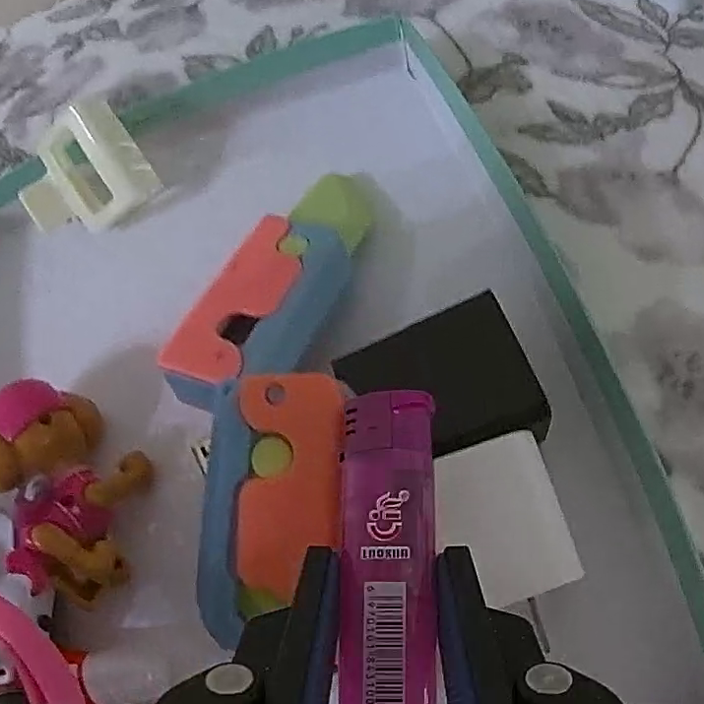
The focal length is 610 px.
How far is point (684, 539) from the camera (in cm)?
13.8
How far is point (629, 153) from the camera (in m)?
0.218
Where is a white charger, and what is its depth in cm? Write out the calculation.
Location: (503, 520)
Endpoints: (470, 448), (526, 602)
Size in pixels = √((526 − 470)² + (602 − 448)²) = 164 px
Actual size ≈ 4.2 cm
Depth = focal length × actual size / size in pixels = 610 × 4.2 / 164 = 15.6 cm
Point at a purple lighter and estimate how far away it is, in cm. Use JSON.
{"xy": [387, 569], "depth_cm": 11.7}
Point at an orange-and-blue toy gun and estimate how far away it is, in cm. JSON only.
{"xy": [262, 382], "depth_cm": 15.5}
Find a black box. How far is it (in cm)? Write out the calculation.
Location: (449, 367)
Endpoints: (412, 324), (469, 447)
Size in pixels = √((469 − 412)² + (447 − 324)²) = 136 px
Actual size ≈ 3.8 cm
Depth = focal length × actual size / size in pixels = 610 × 3.8 / 136 = 17.0 cm
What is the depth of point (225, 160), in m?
0.241
